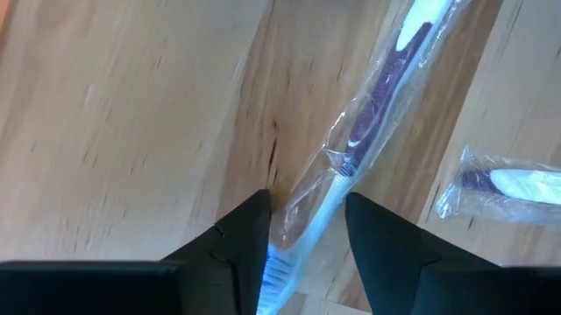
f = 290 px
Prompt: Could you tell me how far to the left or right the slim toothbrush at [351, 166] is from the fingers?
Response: Right: 1.4 cm.

